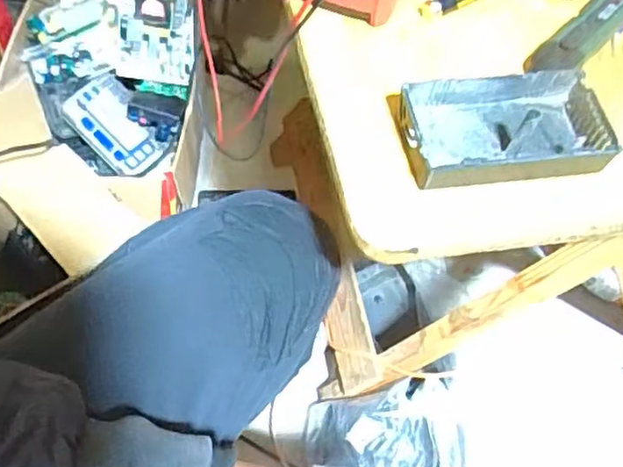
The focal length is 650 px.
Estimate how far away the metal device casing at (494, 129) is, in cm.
41.3
